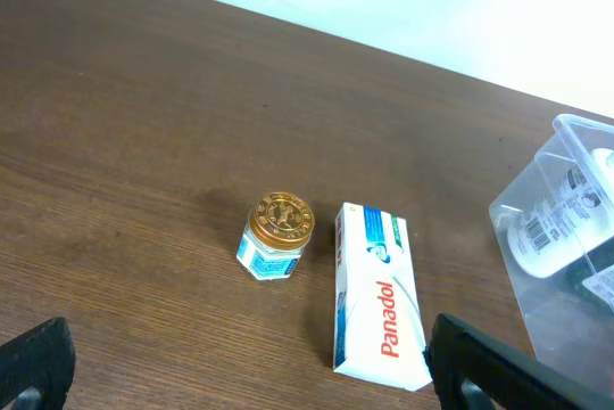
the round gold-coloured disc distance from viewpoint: 224 mm
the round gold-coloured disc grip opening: 37 mm
